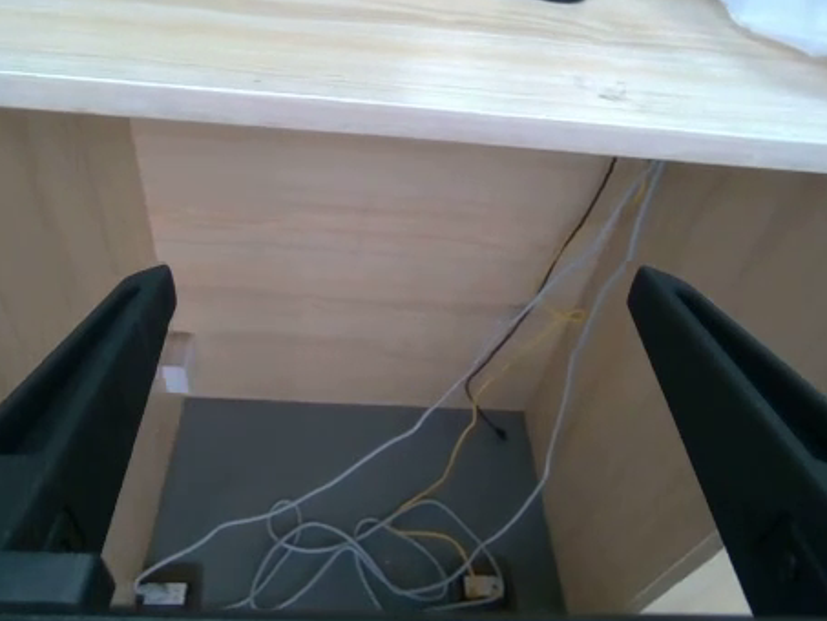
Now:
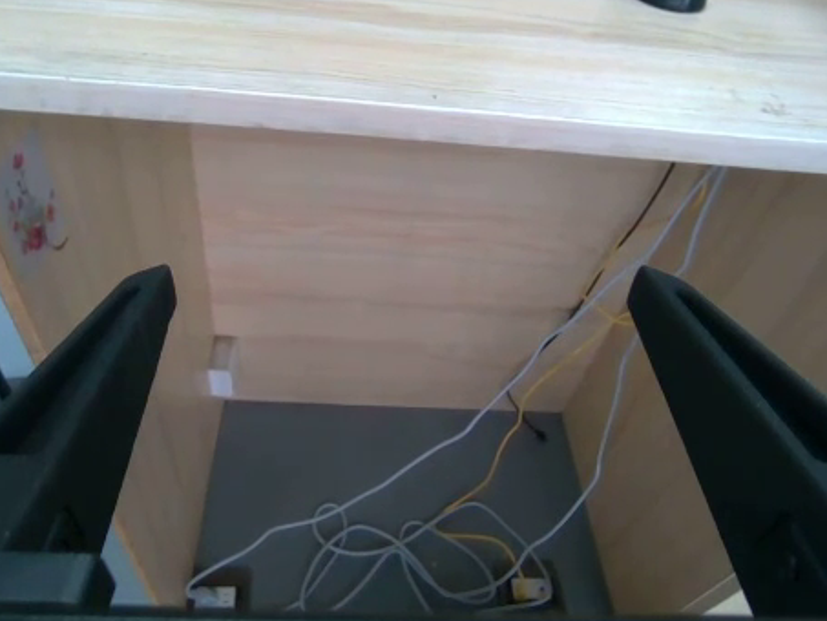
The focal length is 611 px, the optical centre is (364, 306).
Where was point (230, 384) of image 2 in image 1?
[186, 381]
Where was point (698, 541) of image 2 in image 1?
[639, 537]
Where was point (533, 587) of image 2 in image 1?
[486, 584]
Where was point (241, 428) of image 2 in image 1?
[200, 425]
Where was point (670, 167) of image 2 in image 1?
[611, 162]
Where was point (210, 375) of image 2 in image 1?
[165, 371]
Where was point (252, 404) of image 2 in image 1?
[209, 401]
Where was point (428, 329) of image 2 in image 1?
[382, 326]
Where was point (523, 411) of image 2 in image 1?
[478, 409]
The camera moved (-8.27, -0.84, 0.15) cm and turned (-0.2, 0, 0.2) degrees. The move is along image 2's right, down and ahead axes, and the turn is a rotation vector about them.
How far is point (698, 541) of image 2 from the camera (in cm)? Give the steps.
Same point in image 1: (639, 537)
Lens distortion: small
Without the rotation = (639, 537) rotated by (0.2, 0, -0.2) degrees = (639, 534)
Shift in x = 639 − 698 = -59 px
Pixels from centre = 639 − 364 = 275 px
Depth = (focal length × move right − pixels from centre × move ahead) ÷ shift = (611 × (-8.27) − 275 × 0.15) ÷ (-59) = (-5052.97 − 41.25) ÷ (-59) = -5094.22 ÷ (-59) = 86.3 cm
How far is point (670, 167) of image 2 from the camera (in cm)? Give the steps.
Same point in image 1: (611, 162)
Lens distortion: small
Without the rotation = (611, 162) rotated by (0.2, 0, -0.2) degrees = (611, 159)
Shift in x = 611 − 670 = -59 px
Pixels from centre = 611 − 364 = 247 px
Depth = (focal length × move right − pixels from centre × move ahead) ÷ shift = (611 × (-8.27) − 247 × 0.15) ÷ (-59) = (-5052.97 − 37.05) ÷ (-59) = -5090.02 ÷ (-59) = 86.3 cm
